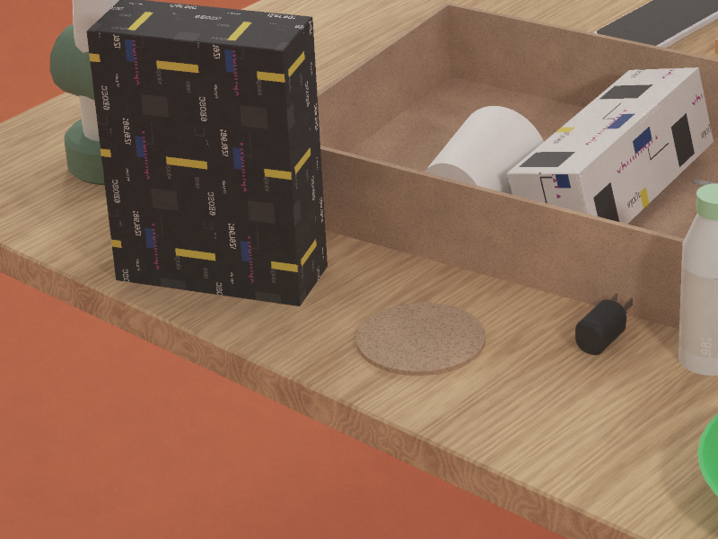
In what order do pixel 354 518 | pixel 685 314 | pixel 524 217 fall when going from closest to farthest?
pixel 685 314 → pixel 524 217 → pixel 354 518

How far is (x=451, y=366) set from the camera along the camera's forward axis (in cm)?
155.8

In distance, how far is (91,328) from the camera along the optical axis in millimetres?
3178

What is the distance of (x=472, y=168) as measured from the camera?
1.68 m

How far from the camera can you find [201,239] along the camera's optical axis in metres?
1.65

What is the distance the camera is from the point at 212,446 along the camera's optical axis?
9.510 feet

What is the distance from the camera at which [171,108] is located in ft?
5.23

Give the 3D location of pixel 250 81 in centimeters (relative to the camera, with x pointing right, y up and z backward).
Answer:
(-7.9, 13.7, -155.9)

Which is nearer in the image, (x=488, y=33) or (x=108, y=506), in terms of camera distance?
(x=488, y=33)

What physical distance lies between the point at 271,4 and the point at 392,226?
1.706 ft

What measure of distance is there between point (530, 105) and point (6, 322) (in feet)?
4.82

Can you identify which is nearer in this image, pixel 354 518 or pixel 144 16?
pixel 144 16

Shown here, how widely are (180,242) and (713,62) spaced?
1.632 ft

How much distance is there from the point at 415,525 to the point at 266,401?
360 mm

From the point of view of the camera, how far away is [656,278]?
1.58m

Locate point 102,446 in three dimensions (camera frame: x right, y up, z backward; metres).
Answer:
(-0.350, -0.241, -2.912)

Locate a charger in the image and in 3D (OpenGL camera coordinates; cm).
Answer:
(601, 325), at (17.7, -4.1, -155.6)

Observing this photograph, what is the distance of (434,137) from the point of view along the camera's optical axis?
1879mm
